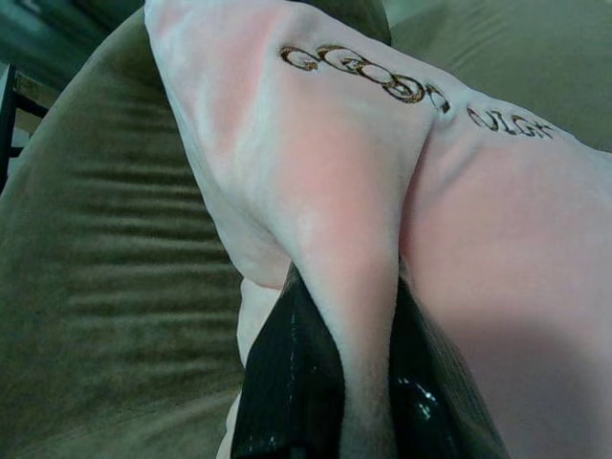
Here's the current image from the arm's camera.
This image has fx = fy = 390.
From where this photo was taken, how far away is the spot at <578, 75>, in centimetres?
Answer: I'd say 41.9cm.
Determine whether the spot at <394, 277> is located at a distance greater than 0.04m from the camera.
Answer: Yep.
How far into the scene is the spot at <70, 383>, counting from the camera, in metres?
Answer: The depth is 0.390m.
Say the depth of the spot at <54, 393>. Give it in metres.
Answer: 0.383m or so.
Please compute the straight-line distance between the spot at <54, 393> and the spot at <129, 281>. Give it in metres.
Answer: That's roughly 0.131m.
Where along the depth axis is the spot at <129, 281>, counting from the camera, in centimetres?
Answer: The camera is 46.0cm from the spot at <129, 281>.
